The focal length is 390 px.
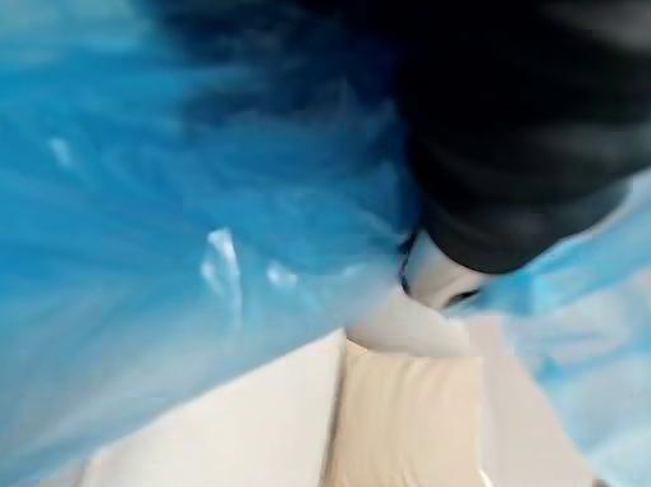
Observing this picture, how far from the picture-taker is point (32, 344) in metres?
0.085

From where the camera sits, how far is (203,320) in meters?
0.099

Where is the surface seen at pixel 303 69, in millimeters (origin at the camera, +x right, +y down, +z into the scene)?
(-4, -34, 79)

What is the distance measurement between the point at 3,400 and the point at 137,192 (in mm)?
52

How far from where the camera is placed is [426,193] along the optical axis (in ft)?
0.248

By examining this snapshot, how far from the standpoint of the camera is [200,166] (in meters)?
0.087

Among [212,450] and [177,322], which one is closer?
[177,322]

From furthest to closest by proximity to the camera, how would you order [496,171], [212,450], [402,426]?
[402,426] → [212,450] → [496,171]

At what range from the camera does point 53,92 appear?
7.7cm

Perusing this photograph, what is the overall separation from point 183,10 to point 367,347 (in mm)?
885

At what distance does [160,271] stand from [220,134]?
0.034 metres

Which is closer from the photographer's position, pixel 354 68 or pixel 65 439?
pixel 354 68

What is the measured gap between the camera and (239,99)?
82 mm

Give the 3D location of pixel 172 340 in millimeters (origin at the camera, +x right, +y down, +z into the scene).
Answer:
(-37, 24, 97)

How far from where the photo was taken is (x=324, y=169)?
0.089 metres

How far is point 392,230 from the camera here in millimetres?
100

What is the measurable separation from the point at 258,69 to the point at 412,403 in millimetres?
826

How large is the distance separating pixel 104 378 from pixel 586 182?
10.8 centimetres

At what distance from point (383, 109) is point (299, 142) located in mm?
19

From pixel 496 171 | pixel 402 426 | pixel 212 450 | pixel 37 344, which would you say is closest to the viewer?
pixel 496 171

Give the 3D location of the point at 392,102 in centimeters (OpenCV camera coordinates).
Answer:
(1.4, -2.9, 7.9)

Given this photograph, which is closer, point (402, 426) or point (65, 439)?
point (65, 439)

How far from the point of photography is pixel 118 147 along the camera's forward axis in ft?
0.272
